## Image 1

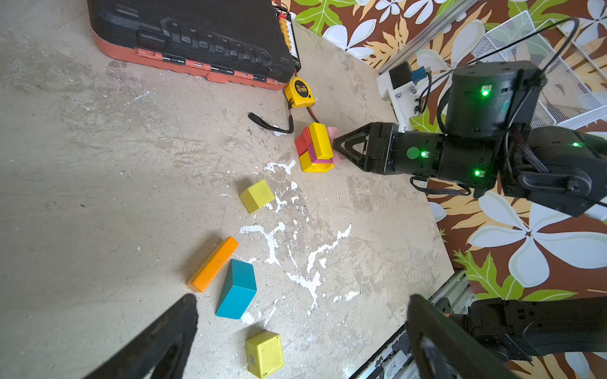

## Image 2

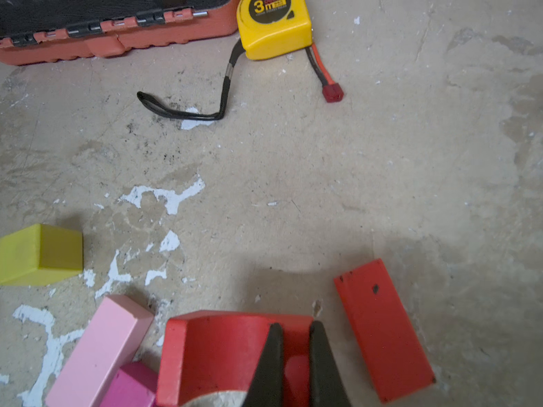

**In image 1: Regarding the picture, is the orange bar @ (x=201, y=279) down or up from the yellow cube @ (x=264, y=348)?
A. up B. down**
A

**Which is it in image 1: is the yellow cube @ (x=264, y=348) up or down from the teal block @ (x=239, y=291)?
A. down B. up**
A

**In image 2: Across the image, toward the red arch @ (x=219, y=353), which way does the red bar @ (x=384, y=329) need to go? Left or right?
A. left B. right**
A

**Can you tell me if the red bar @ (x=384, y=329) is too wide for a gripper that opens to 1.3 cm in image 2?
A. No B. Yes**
B

